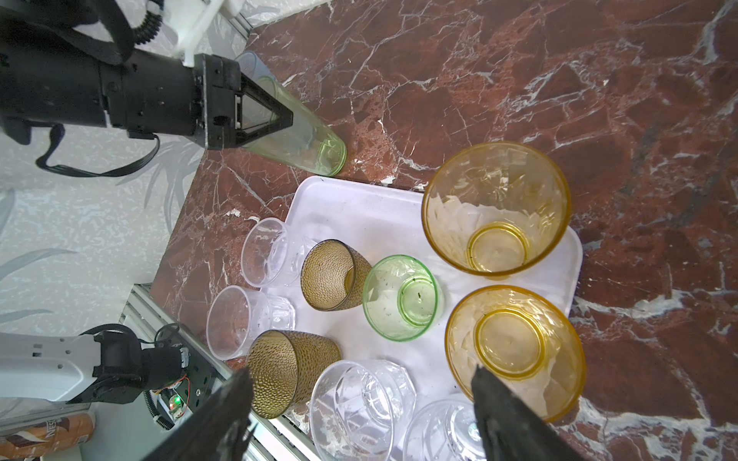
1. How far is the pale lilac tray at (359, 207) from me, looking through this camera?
Roughly 38.3 cm.
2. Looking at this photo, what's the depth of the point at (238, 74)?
Roughly 21.0 cm.
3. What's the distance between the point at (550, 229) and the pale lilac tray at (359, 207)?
Roughly 25.9 cm.
